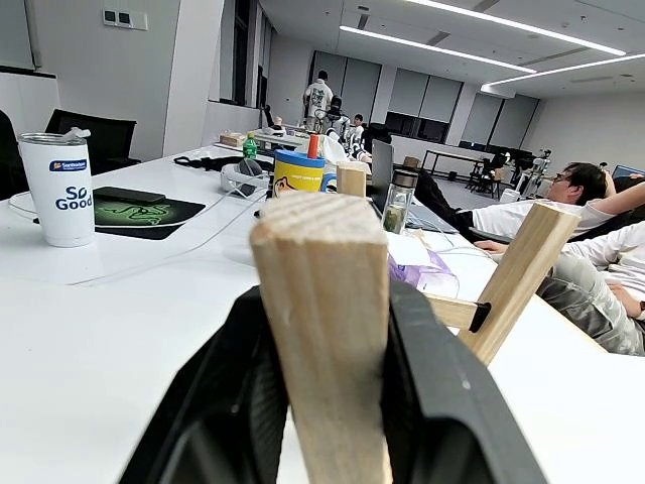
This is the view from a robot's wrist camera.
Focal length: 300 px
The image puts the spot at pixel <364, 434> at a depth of 77mm.
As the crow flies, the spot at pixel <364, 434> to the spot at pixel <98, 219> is 745mm.
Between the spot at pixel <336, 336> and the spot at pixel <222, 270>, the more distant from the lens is the spot at pixel <222, 270>.
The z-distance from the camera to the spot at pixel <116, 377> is 298mm.
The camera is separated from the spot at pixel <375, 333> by 63mm.
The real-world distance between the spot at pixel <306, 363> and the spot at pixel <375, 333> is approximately 17mm.
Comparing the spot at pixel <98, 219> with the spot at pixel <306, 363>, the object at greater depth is the spot at pixel <98, 219>.
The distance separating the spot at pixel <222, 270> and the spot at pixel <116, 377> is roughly 249mm.
